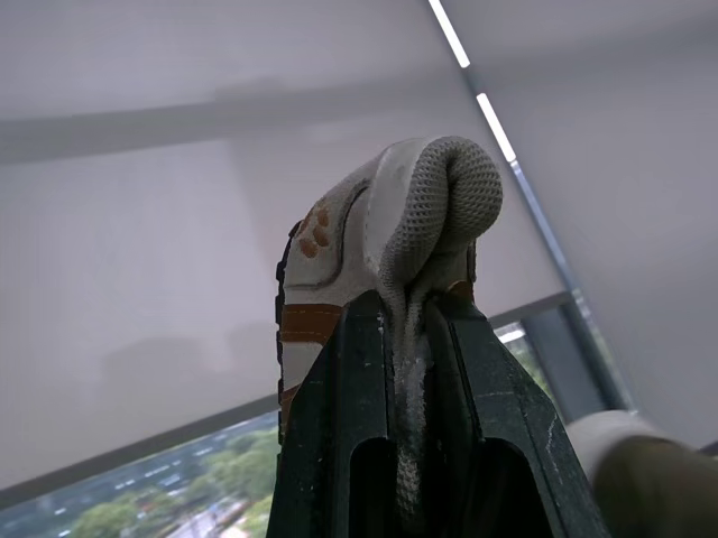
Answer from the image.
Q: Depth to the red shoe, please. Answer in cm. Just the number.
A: Not in frame.
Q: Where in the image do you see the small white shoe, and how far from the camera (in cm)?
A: <381, 213>, 9.0 cm
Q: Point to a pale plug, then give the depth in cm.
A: Pale plug not found.
